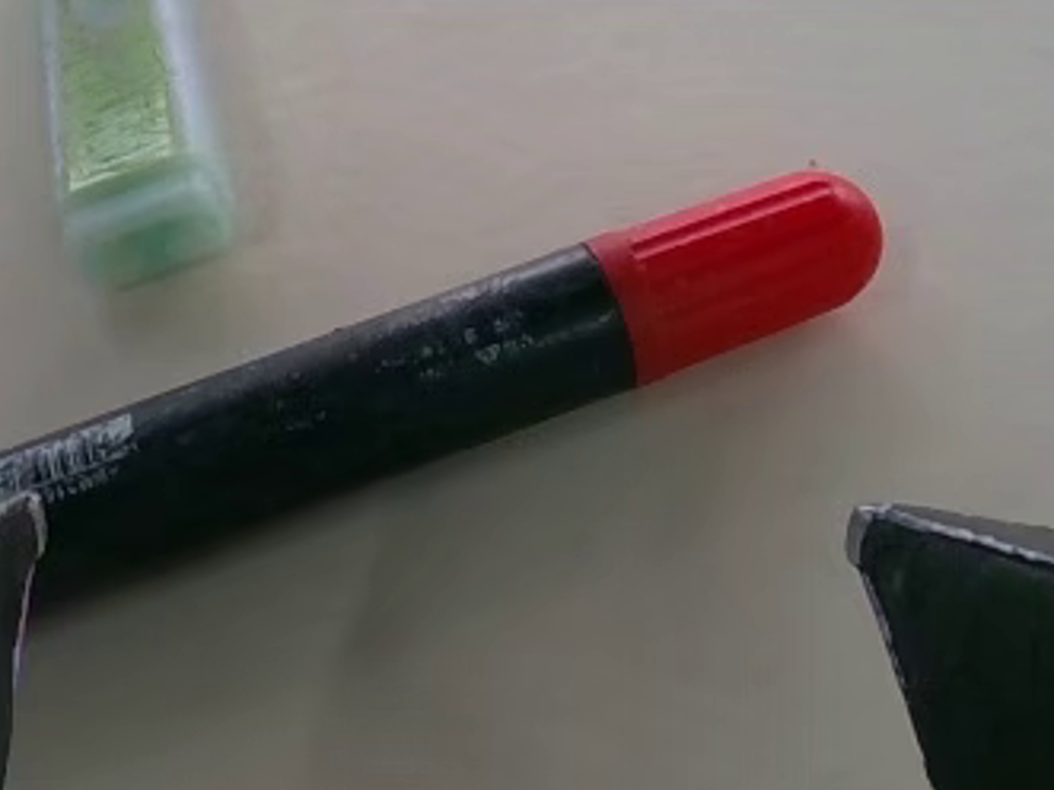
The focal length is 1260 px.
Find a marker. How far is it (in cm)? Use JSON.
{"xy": [606, 316], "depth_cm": 14.0}
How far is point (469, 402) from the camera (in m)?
0.14
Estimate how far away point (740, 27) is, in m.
0.18
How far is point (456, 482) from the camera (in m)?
0.14
